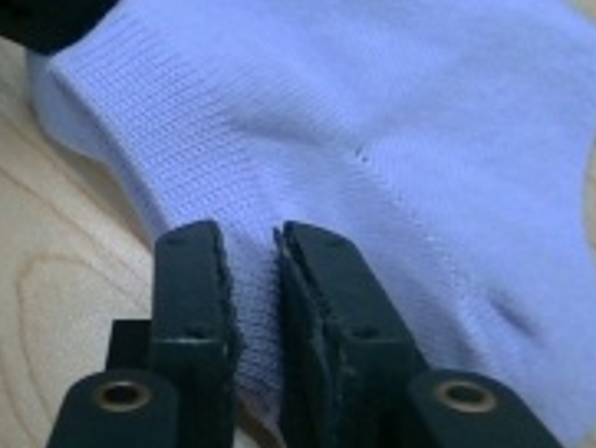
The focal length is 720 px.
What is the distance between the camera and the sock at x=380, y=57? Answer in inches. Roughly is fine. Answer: 4 inches
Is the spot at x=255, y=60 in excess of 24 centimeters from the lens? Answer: no
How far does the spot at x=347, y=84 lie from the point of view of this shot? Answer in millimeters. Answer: 107 millimeters
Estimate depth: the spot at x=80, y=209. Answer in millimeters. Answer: 121 millimeters
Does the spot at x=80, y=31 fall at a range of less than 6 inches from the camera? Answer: yes
